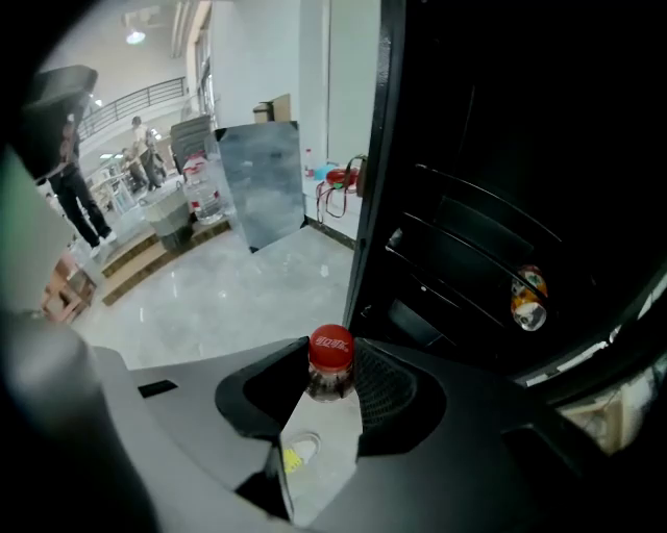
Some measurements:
The spot at (x=318, y=223) is how far from the camera? No need to be exact.

about 135cm

am i right that the spot at (x=278, y=189) is further from camera than the spot at (x=253, y=153)
Answer yes or no.

yes

By what amount is the spot at (x=262, y=250) deeper than the spot at (x=266, y=324)? No need to be exact.

about 46cm

Depth estimate for the spot at (x=300, y=150), please. No need to be exact.

about 99cm

Under 50cm from the camera, the spot at (x=307, y=249)? Answer yes or no.

no

Between the spot at (x=253, y=153) and the spot at (x=278, y=189), what's the distance? No need to be exact.

about 32cm

Based on this photo, what's the distance between the spot at (x=262, y=250) and the spot at (x=266, y=324)? No need to be exact.

about 66cm

